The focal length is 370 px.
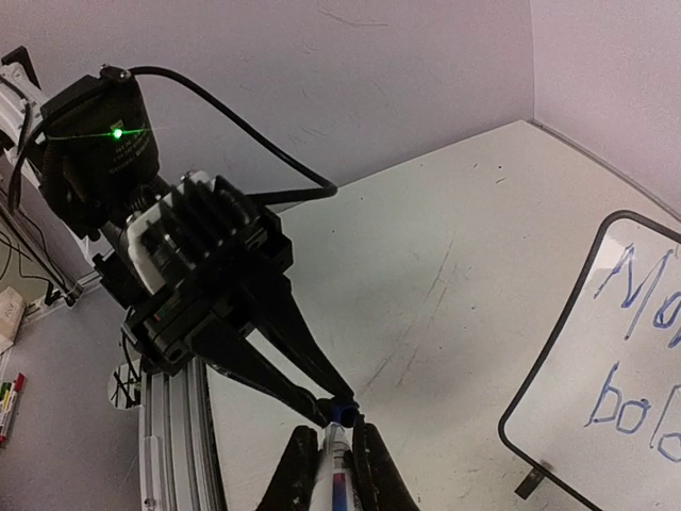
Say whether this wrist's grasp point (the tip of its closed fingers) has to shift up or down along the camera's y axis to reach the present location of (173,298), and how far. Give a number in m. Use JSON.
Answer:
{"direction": "up", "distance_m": 0.031}

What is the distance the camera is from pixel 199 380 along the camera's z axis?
1.405ft

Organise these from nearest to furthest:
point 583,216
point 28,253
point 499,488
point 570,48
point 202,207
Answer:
point 202,207, point 499,488, point 583,216, point 570,48, point 28,253

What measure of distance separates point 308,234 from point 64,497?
1.796ft

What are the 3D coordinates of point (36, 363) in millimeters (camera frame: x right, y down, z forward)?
(-573, 205, 530)

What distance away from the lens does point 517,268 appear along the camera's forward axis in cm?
42.4

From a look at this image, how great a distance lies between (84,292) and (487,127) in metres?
0.910

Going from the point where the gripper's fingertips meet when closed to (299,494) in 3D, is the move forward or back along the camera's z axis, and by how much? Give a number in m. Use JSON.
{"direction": "back", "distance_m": 0.033}

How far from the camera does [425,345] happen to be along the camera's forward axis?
0.389 meters

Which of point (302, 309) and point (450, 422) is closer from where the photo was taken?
point (450, 422)

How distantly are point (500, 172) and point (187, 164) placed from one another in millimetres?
527

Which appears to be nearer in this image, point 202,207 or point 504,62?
point 202,207

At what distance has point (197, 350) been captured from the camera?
0.157 meters

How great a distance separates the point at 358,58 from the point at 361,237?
0.298m

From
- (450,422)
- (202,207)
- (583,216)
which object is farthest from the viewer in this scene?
(583,216)

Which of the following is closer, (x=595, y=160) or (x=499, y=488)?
(x=499, y=488)

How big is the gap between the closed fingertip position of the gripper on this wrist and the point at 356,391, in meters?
0.294

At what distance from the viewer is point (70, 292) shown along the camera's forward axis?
0.620 m

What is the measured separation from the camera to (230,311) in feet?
0.569

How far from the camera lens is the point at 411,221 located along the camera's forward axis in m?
0.540

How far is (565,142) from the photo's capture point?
1.994 ft

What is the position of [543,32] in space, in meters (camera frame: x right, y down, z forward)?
(0.416, -0.444, 0.547)

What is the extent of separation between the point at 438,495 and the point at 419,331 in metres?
0.185

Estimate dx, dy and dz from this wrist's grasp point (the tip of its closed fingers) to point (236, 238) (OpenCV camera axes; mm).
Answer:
(-32, -57, 16)

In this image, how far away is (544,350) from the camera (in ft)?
0.790

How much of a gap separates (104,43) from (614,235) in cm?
64.1

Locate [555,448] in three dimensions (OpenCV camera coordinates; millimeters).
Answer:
(178, 152, 227)
